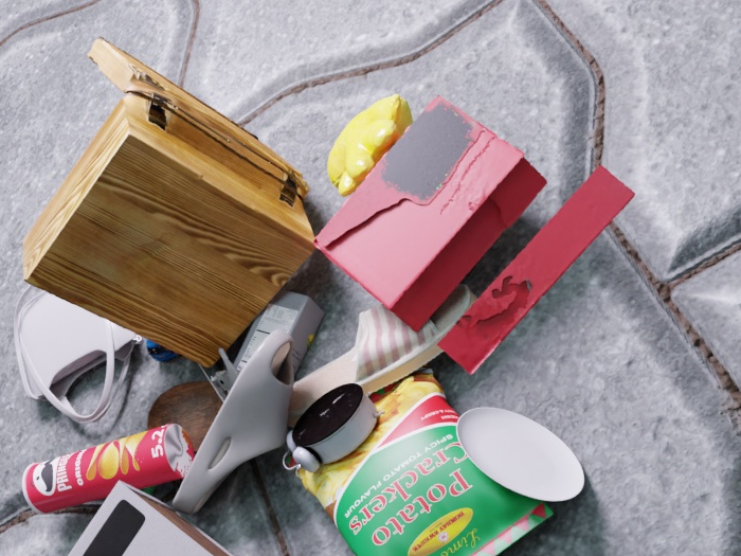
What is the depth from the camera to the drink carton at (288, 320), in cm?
121.3
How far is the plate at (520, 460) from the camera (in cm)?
96.9
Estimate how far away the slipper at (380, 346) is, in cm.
112.0
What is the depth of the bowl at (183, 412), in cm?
124.4
